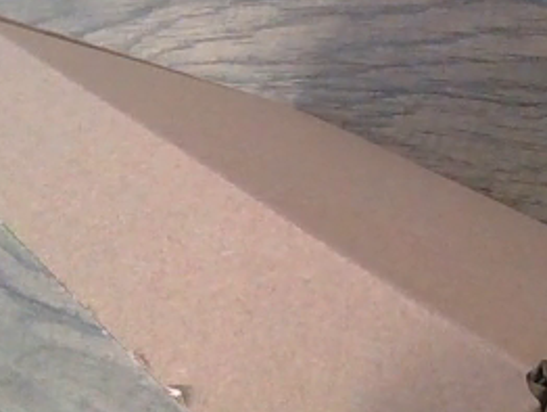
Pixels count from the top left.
Can you see whether the surface at x=13, y=356 or the surface at x=176, y=237 is farther from the camera?
surface at x=13, y=356
Can you see whether the surface at x=364, y=262 or the surface at x=126, y=47 is farther from the camera?
surface at x=126, y=47
Can you see whether the surface at x=19, y=312 or the surface at x=381, y=109 is farther from the camera?
surface at x=19, y=312
Tell me the distance from the viewpoint to the surface at x=472, y=44. Use inches. Round it.
10
How far do you reckon the surface at x=13, y=356 is from the surface at x=19, y=312? Use inches. Round it.
1
So how far is the surface at x=364, y=262 from the surface at x=381, y=109? Use inches. Round it.
7
Q: distance between the surface at x=126, y=47 and the surface at x=176, y=237? Use inches. Round it.
12
